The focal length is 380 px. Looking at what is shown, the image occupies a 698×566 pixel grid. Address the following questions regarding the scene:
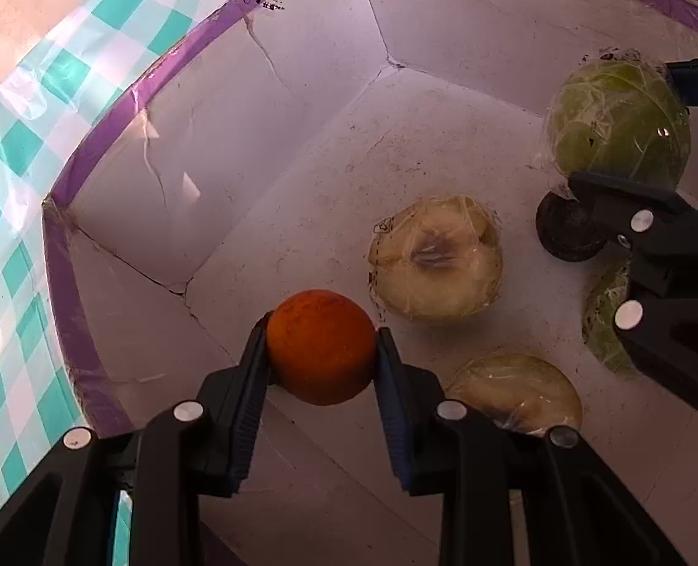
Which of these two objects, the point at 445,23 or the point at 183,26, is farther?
the point at 183,26

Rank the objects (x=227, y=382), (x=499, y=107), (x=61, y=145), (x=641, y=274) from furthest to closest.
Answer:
(x=61, y=145), (x=499, y=107), (x=227, y=382), (x=641, y=274)

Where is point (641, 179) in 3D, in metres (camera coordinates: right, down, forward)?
(0.097, -0.031, 0.094)

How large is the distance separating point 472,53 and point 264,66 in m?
0.135

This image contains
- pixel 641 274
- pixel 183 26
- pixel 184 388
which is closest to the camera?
pixel 641 274

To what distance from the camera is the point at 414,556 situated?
0.127 meters

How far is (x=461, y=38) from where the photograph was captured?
200 millimetres

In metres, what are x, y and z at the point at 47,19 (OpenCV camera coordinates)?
(-0.665, -0.571, 0.480)

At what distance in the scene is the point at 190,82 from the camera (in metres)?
0.174

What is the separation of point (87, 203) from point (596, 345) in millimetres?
255

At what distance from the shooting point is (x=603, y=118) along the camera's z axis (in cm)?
9.3

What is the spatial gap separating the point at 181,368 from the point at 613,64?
20.5 cm

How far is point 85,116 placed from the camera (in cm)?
34.0

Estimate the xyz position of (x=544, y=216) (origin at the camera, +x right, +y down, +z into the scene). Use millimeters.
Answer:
(96, -30, 165)

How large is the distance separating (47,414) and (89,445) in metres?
0.276

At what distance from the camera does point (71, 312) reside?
0.107 m

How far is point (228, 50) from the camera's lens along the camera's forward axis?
18.0 centimetres

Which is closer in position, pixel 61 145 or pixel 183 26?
pixel 183 26

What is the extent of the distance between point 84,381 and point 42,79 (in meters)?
0.463

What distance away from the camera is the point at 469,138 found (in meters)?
0.219

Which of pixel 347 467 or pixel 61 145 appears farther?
pixel 61 145

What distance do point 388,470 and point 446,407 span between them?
9.8 cm

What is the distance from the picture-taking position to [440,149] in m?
0.222
